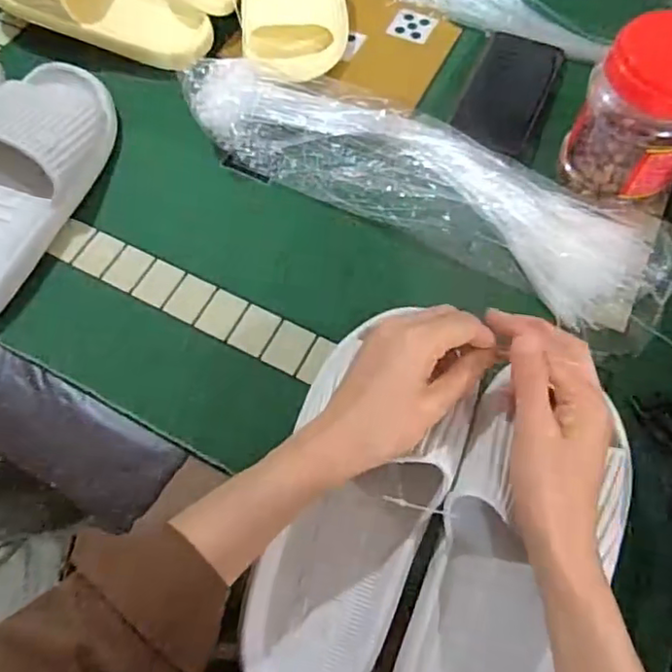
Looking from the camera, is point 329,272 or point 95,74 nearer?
point 329,272

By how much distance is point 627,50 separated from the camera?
43.7 cm

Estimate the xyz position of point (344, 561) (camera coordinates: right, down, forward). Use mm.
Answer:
(5, 143, 405)

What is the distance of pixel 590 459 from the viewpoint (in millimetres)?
358

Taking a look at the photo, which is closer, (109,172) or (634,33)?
(634,33)

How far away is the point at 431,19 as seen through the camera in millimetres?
661

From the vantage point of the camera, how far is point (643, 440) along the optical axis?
1.470 ft

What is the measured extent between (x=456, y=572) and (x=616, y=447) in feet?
0.448

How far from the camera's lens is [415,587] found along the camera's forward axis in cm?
41.1

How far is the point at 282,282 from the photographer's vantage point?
51.0cm

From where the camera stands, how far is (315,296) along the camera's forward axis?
505 mm

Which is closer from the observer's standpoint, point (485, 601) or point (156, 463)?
point (485, 601)

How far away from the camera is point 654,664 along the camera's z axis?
40.1 cm

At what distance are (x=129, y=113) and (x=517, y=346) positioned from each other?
438 mm

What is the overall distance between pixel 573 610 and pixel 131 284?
1.280ft

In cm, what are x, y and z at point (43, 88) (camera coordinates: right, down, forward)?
(-28.3, -23.8, 57.9)

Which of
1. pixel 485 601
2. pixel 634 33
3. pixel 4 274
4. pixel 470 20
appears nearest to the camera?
pixel 485 601

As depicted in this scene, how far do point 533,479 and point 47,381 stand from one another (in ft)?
1.162

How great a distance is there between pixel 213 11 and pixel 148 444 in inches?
17.85

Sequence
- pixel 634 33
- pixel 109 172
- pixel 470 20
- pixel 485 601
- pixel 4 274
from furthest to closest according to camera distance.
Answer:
pixel 470 20 > pixel 109 172 > pixel 4 274 > pixel 634 33 > pixel 485 601

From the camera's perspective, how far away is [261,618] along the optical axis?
0.389 metres

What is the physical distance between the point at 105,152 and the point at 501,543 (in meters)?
0.468

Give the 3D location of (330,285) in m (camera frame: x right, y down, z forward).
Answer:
(-0.005, -0.042, 0.509)
